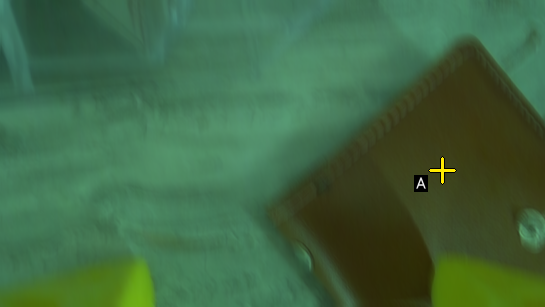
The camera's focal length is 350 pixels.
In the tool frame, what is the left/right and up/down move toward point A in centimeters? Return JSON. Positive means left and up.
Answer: {"left_cm": -4.1, "up_cm": 2.4}
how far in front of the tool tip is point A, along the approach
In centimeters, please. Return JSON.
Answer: {"result_cm": 1.4}
